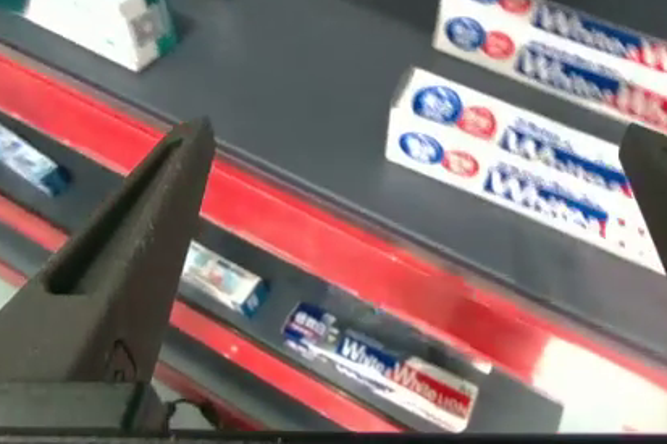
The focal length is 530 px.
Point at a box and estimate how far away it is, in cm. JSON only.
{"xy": [638, 79], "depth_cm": 30.9}
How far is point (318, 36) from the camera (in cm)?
36.5
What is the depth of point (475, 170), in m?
0.278
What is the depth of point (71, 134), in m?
0.334
